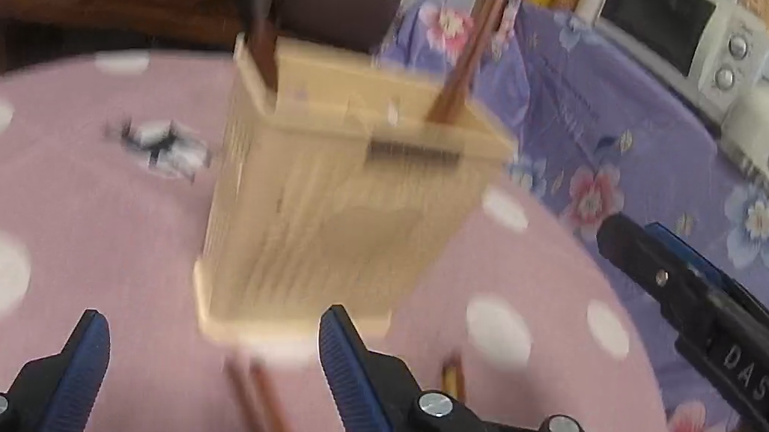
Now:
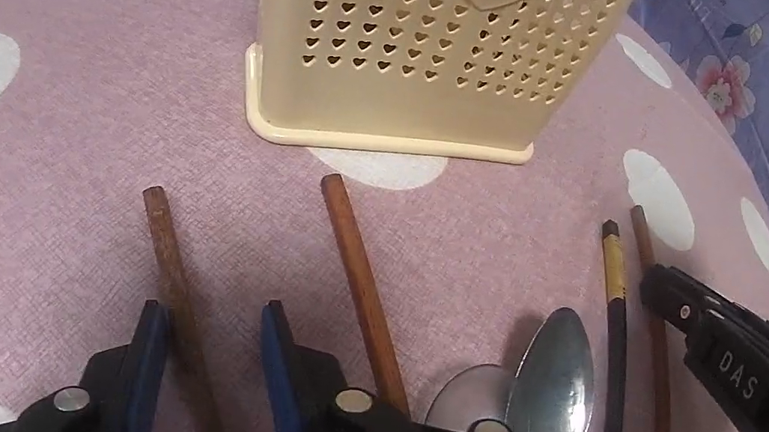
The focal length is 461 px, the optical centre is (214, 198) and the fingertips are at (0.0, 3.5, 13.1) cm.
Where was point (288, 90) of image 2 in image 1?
[227, 308]
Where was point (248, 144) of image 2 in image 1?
[202, 343]
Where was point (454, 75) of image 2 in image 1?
[335, 289]
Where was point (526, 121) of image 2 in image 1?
[386, 303]
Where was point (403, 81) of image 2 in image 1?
[301, 297]
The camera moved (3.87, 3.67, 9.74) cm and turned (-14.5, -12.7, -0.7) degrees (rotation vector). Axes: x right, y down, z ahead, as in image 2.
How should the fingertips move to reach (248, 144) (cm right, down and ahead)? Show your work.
In image 1: (202, 343)
Lens distortion: too large to triangulate
Depth ~ 17.0 cm
Right of the camera = (x - centre x) * depth / focal length = (248 - 214) * 17.0 / 461 = 1.3 cm
Down from the camera = (y - centre y) * depth / focal length = (144 - 198) * 17.0 / 461 = -2.0 cm
Offset = (right, down, depth) - fingertips = (1.3, -2.0, 17.0) - (0.0, 3.5, 13.1) = (1.3, -5.5, 3.9) cm
Between the fingers? no
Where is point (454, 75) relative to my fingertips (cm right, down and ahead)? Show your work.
In image 1: (335, 289)
Lens distortion: too large to triangulate
Depth ~ 14.0 cm
Right of the camera ~ 8.3 cm
Down from the camera ~ -4.2 cm
Offset = (right, down, depth) - fingertips = (8.3, -4.2, 14.0) - (0.0, 3.5, 13.1) = (8.3, -7.7, 0.9) cm
Between the fingers? no
